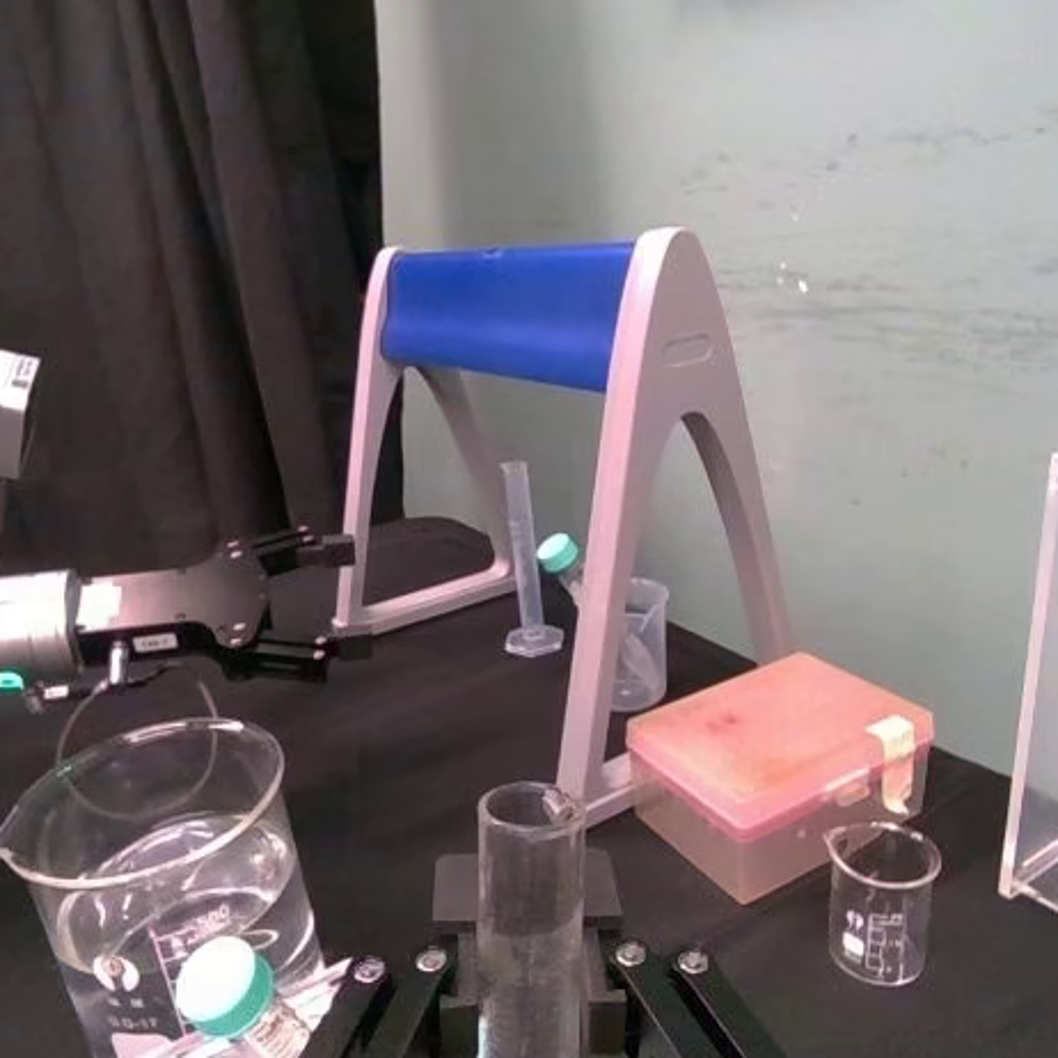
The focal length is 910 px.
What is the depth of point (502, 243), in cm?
119.0
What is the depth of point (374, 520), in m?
1.335
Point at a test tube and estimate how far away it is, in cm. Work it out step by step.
Location: (530, 928)
Endpoints: (480, 923), (580, 925)
Apparent span = √((580 - 480)² + (925 - 923)²) = 100 px
Actual span ≈ 1.6 cm
Depth = focal length × actual span / apparent span = 910 × 1.6 / 100 = 14.6 cm
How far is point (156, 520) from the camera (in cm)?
124.0
